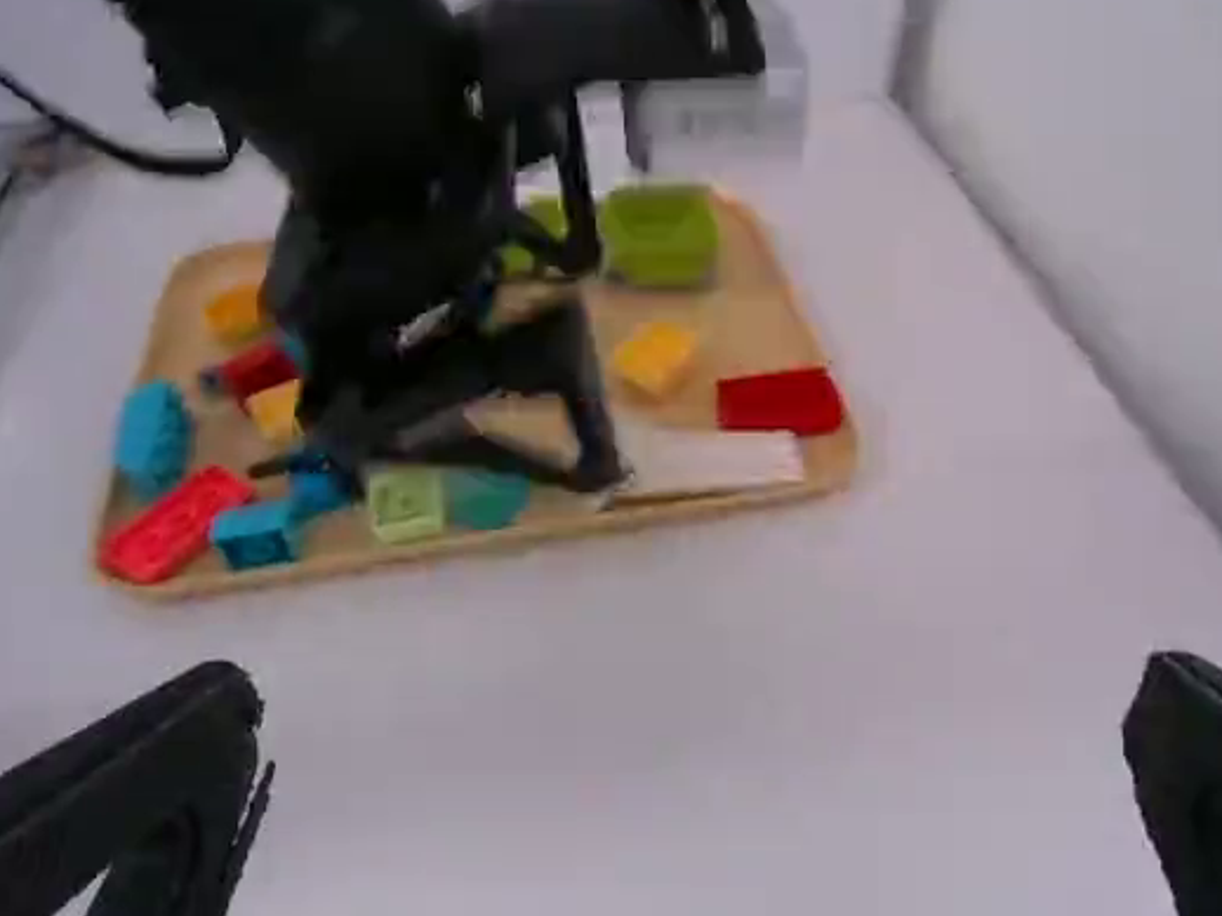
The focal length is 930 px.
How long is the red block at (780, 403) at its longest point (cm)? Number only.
6.9
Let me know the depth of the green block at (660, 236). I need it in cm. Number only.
60.4
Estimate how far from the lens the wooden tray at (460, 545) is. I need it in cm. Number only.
44.1
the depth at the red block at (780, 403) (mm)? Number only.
499
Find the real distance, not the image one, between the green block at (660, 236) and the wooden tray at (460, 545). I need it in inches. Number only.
9.9
